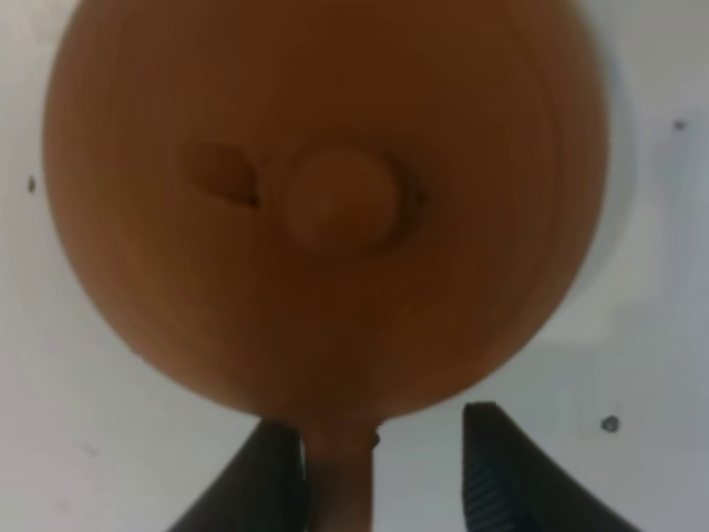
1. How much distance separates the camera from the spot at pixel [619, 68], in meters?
0.151 m
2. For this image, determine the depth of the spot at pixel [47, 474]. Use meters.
0.165 m
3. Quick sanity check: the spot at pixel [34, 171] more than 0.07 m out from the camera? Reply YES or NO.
YES
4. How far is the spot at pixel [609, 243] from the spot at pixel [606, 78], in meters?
0.038 m
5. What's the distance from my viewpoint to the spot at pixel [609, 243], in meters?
0.161 m
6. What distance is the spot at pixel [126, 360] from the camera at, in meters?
0.160 m
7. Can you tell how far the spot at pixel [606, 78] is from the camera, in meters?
0.151 m
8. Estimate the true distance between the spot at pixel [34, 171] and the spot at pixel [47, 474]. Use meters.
0.074 m
